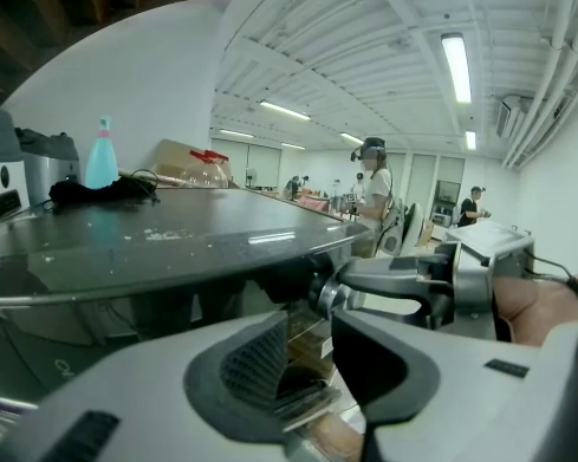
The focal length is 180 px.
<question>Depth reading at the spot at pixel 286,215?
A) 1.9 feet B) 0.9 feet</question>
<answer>B</answer>
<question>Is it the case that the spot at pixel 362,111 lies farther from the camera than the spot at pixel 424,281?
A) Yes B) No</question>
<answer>A</answer>
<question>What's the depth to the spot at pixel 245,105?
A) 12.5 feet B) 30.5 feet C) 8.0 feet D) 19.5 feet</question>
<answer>A</answer>
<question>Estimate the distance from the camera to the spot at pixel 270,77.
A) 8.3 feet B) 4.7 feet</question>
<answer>A</answer>
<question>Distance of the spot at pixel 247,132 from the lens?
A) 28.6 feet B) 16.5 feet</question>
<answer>B</answer>
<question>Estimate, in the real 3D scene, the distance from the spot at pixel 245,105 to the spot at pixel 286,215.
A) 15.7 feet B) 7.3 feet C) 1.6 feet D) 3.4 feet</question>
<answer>A</answer>
